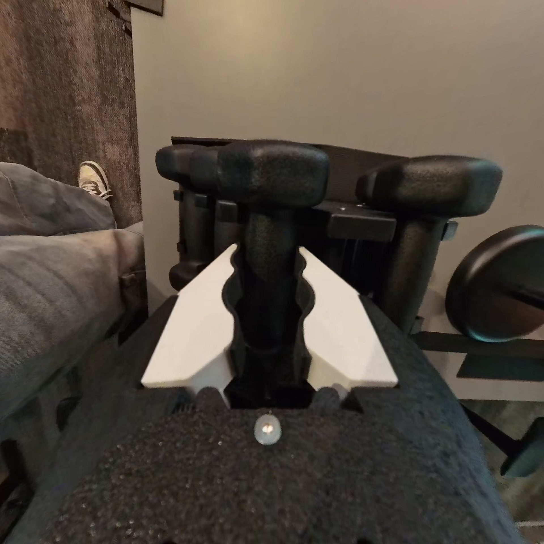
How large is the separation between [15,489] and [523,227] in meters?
2.853

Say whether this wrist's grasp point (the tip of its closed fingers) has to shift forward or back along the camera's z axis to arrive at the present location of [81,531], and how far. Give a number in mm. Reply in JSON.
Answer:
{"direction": "back", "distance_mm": 115}

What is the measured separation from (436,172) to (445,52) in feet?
1.264

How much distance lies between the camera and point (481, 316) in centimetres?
45.4

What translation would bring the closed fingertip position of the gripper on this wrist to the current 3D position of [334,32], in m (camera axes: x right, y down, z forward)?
(0.085, -0.310, 0.157)

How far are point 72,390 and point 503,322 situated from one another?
6.281ft

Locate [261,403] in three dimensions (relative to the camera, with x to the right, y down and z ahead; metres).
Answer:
(-0.006, 0.077, 0.133)

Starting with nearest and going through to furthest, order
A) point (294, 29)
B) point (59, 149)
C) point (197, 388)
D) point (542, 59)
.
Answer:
point (197, 388)
point (294, 29)
point (542, 59)
point (59, 149)

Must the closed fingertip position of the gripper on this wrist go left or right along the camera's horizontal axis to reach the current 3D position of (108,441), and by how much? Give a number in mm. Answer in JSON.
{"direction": "left", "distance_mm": 36}

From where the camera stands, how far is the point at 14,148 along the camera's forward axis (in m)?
0.901

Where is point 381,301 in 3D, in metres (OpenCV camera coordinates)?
(0.068, 0.018, 0.142)

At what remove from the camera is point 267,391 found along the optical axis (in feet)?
0.446

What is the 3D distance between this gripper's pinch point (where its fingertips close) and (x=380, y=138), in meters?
0.329

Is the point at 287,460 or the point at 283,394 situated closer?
the point at 287,460

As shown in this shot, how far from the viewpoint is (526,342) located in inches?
20.58

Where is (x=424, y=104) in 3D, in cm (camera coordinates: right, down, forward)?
(23.0, -25.3, 34.5)

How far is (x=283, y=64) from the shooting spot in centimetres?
31.7

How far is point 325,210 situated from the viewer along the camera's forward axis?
11.9 centimetres

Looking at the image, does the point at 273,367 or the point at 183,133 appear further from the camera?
the point at 183,133

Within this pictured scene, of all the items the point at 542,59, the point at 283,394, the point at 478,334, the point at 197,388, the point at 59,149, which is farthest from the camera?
the point at 59,149

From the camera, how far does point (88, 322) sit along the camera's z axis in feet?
1.089

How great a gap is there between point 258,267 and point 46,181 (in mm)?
688

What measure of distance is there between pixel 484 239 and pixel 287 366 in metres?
0.502

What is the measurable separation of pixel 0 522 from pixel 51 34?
9.636 feet

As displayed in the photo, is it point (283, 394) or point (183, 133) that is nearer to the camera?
point (283, 394)

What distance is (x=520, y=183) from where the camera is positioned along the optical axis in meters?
0.398

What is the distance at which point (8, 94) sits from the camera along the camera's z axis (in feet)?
2.773
